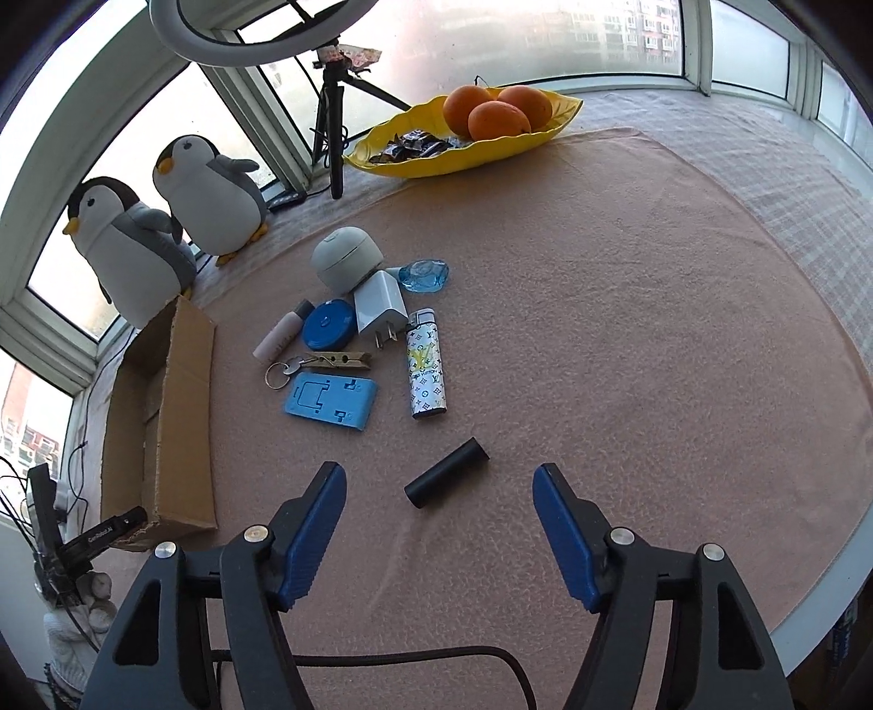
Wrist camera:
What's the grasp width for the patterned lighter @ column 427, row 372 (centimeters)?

2.3 cm.

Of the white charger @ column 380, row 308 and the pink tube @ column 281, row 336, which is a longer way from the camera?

The pink tube.

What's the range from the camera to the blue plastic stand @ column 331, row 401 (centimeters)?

23.9 cm.

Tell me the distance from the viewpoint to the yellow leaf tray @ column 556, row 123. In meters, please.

0.298 m.

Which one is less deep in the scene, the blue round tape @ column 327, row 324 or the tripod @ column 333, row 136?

The blue round tape.

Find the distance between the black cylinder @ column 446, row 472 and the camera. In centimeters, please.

18.6 cm.

